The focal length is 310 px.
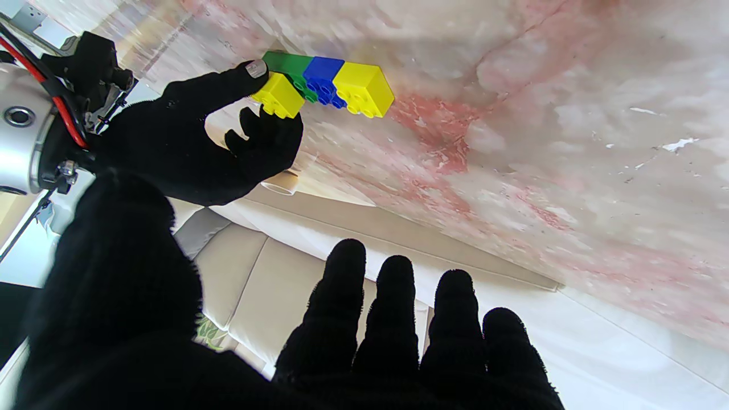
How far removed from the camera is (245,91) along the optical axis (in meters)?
0.236

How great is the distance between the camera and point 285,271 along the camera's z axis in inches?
26.39

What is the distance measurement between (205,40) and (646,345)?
649mm

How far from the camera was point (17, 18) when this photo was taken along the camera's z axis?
1473mm

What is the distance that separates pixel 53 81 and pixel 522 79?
0.276 m

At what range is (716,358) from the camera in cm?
37.5

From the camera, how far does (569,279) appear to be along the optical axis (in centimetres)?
43.4

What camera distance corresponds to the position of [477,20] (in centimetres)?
14.4

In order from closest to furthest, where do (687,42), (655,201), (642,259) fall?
(687,42) < (655,201) < (642,259)

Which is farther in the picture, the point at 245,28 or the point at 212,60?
the point at 212,60

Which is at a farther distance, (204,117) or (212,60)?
(212,60)

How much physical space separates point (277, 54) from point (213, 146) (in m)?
0.095

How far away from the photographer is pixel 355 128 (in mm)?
327

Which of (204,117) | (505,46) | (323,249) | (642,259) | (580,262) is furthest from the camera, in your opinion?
(323,249)

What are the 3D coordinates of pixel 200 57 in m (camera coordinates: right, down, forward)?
(-0.196, -0.178, 0.361)

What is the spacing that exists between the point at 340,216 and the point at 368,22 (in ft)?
1.698

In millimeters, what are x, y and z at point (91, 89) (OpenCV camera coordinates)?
(-198, -86, 219)

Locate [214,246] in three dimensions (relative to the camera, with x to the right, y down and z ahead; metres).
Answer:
(-0.395, 0.094, 0.797)

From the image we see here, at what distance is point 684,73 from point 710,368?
1.534 feet

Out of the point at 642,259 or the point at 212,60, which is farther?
the point at 212,60

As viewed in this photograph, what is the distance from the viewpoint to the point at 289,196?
772 mm

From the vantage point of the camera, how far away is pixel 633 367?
408 millimetres

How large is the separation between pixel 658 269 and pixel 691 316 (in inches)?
4.98
